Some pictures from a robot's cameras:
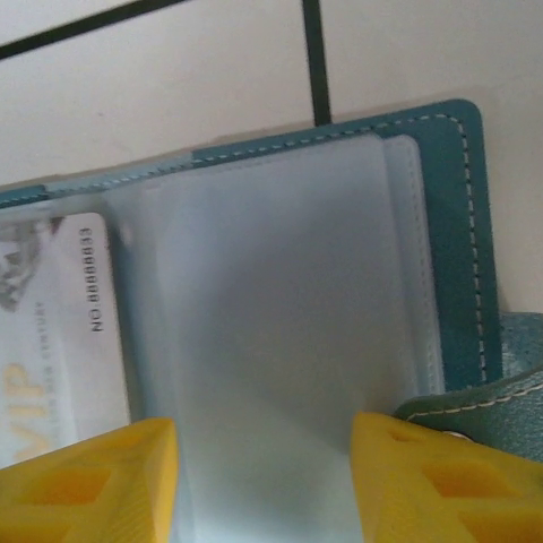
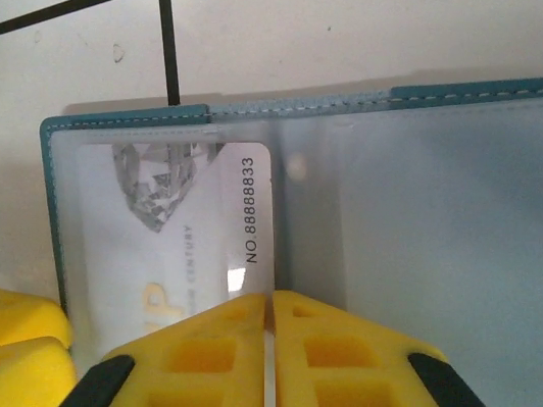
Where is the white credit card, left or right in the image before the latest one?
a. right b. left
b.
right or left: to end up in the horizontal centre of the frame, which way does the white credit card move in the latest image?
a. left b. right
b.
